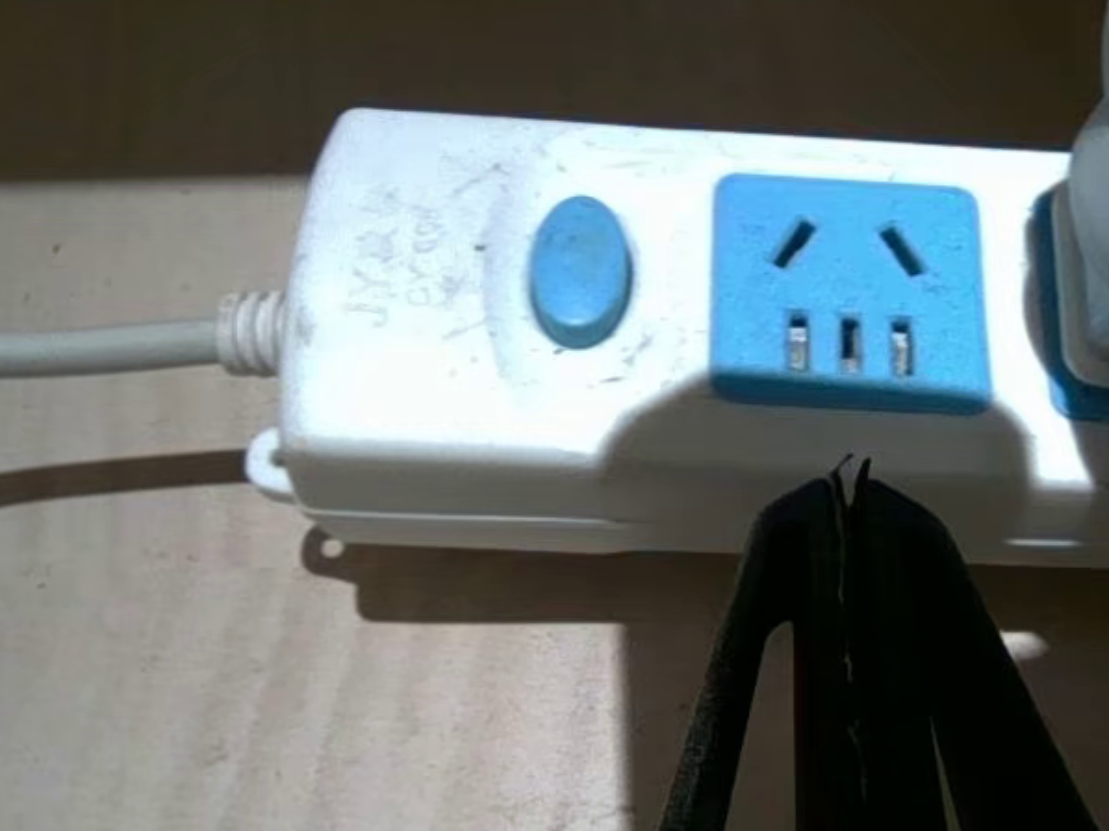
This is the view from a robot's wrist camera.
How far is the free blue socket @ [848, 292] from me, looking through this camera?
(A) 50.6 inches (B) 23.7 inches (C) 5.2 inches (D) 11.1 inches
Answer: C
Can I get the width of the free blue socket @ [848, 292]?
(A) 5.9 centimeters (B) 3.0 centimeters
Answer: B
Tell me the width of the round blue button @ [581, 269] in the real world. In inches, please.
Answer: 0.4 inches
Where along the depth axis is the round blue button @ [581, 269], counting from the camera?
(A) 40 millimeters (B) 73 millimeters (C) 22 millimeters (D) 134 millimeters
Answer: D
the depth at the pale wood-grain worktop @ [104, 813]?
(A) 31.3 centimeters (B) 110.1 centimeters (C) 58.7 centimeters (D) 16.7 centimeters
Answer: D
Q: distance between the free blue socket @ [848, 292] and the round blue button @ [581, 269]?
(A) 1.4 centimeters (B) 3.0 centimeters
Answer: B
